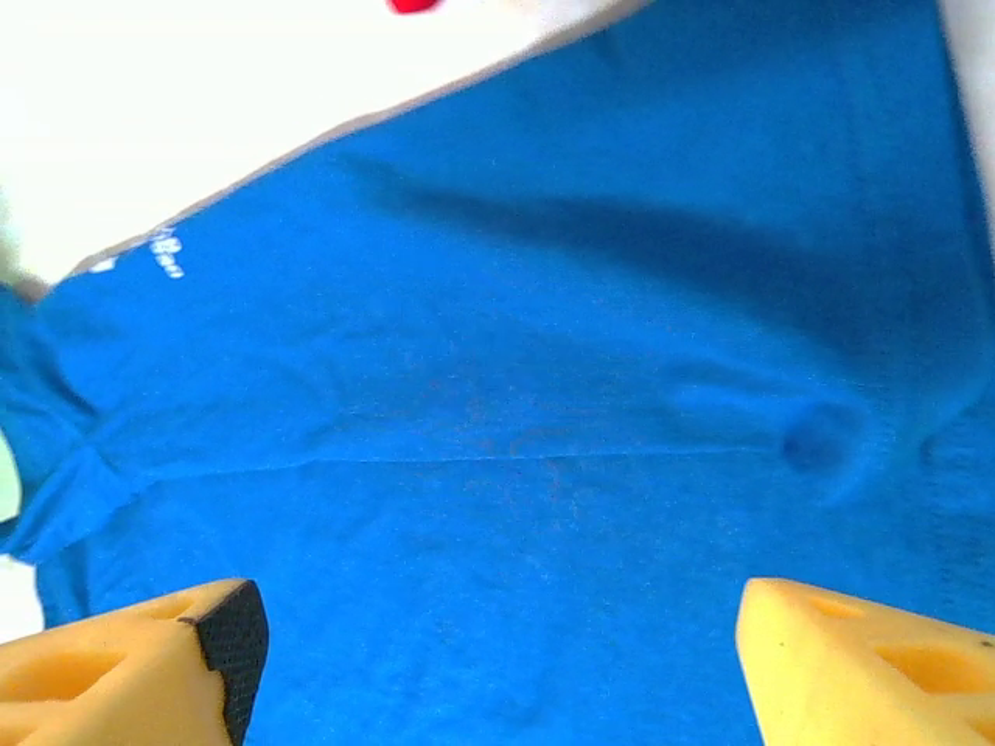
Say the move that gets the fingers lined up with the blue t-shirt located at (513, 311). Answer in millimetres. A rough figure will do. Right 5 mm / up 5 mm
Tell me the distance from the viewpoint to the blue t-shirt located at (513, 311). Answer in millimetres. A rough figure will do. ~202 mm
